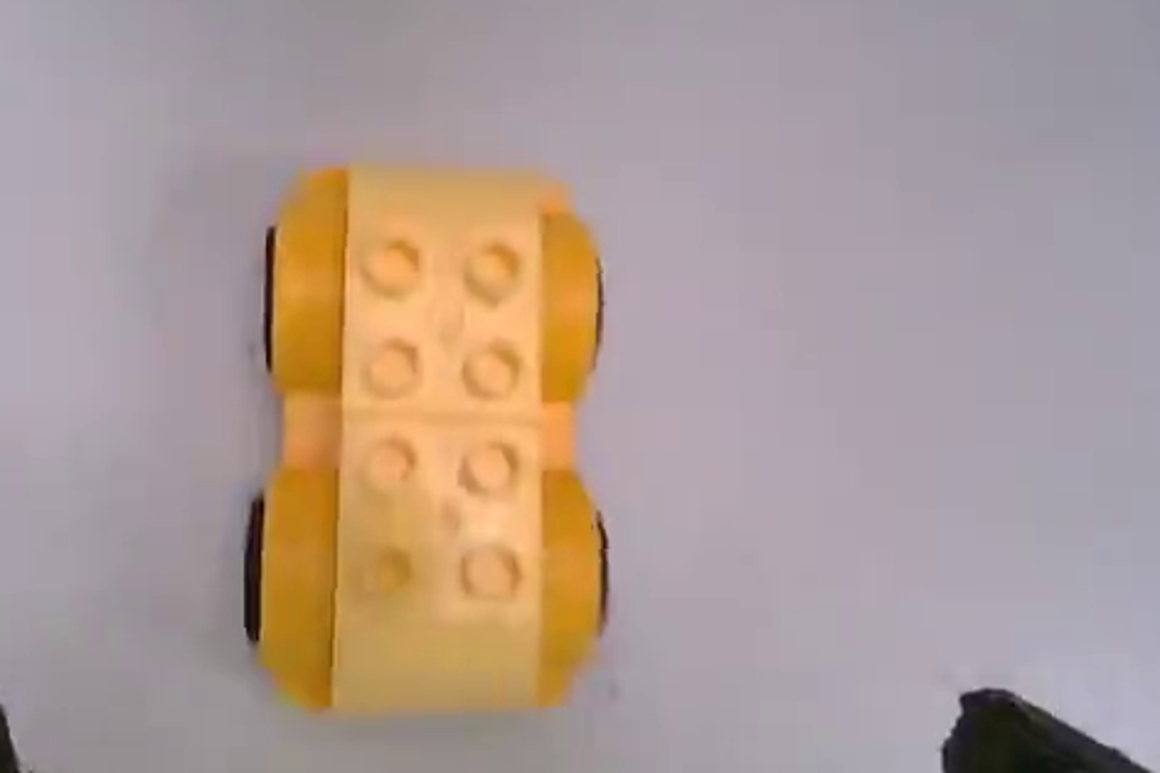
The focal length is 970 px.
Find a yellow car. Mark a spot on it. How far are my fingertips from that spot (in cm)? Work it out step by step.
Where the fingertips would meet: pixel (489, 749), depth ≈ 9.5 cm
Yellow car: pixel (442, 441), depth ≈ 15.2 cm
Ahead = object depth - fingertip depth = 15.2 - 9.5 = 5.7 cm
Right of the fingertips ≈ -0.7 cm
Down from the fingertips ≈ -2.8 cm
Total distance = √(ahead² + right² + down²) = √(5.7² + (-0.7)² + (-2.8)²) = 6.4 cm
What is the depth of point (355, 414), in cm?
15.0
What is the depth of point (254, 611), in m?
0.166
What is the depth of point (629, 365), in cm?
20.0
